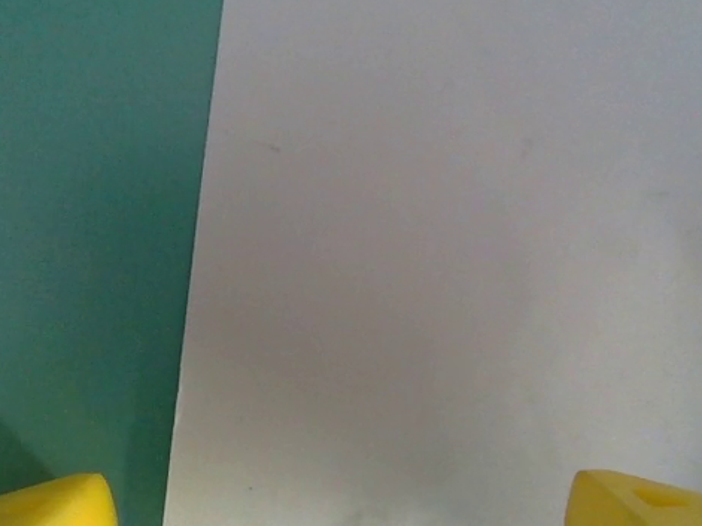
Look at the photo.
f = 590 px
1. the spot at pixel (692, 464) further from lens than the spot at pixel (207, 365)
Yes.
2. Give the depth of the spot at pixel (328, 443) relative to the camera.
That's 105 millimetres.
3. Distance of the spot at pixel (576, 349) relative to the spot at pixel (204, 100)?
About 85 millimetres, straight-line.
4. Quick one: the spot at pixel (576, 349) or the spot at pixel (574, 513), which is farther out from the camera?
The spot at pixel (576, 349) is more distant.
